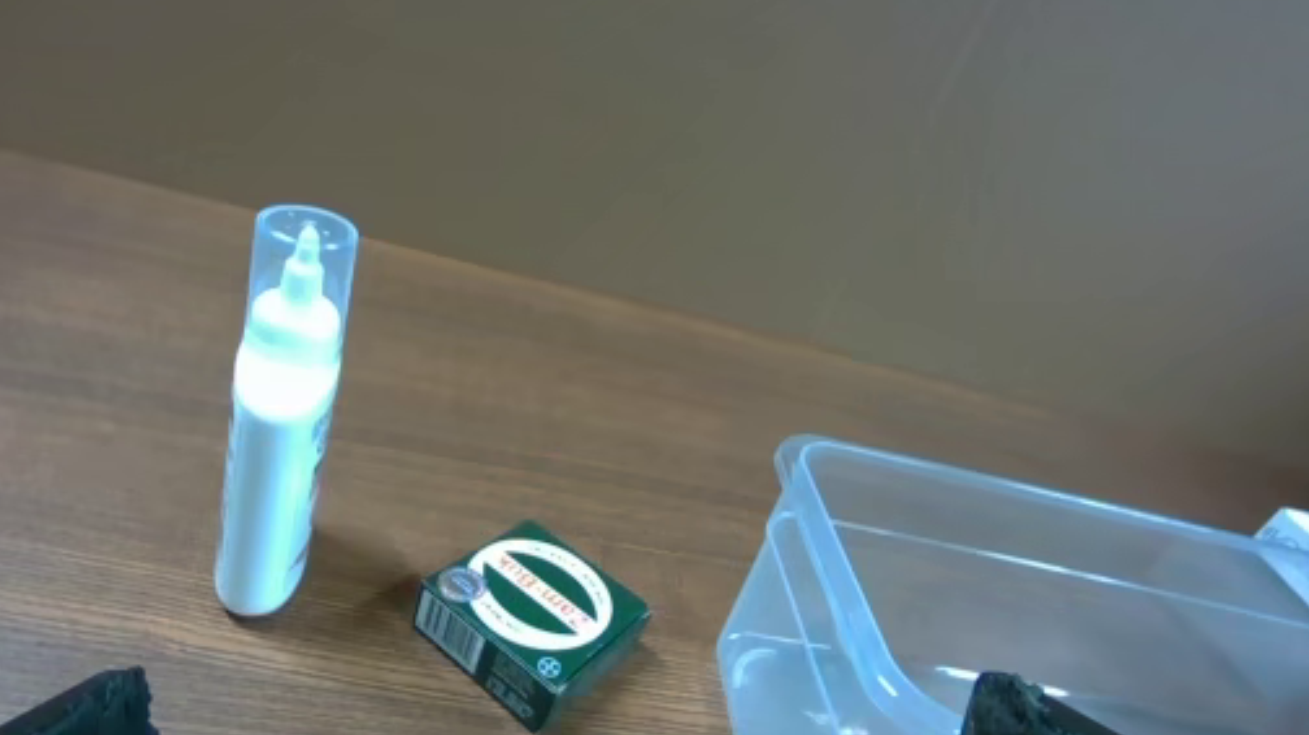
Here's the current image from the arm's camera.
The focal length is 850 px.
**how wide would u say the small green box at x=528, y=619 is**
Maybe 6.5 cm.

